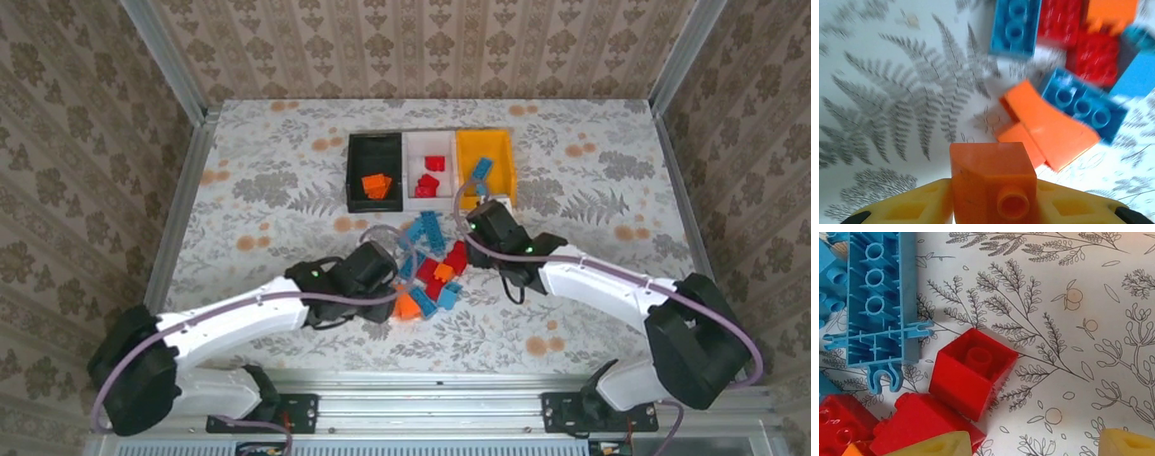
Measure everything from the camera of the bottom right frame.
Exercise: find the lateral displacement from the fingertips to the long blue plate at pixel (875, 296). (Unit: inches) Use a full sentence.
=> The lateral shift required before the jaws line up with the long blue plate at pixel (875, 296) is 3.3 in left.
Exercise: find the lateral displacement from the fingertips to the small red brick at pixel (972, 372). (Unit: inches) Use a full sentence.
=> The lateral shift required before the jaws line up with the small red brick at pixel (972, 372) is 1.1 in left.
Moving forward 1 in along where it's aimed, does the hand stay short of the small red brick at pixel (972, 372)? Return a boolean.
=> True
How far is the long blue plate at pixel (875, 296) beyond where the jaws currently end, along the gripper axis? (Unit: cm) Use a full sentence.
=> Moving straight along its axis, the tool tip reaches the level of the long blue plate at pixel (875, 296) after 9.1 cm.
